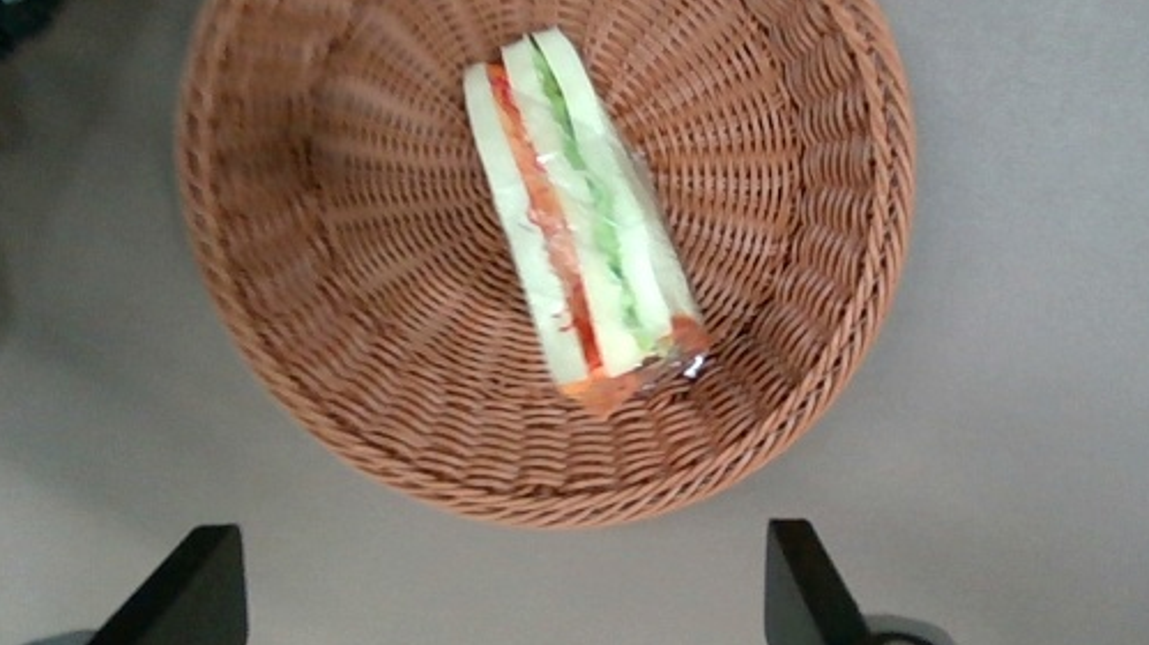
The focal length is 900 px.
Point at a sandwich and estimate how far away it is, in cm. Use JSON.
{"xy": [579, 226], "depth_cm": 31.4}
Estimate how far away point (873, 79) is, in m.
0.33
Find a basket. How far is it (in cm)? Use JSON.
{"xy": [346, 342], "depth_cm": 40.7}
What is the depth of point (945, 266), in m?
0.40
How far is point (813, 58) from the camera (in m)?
0.36
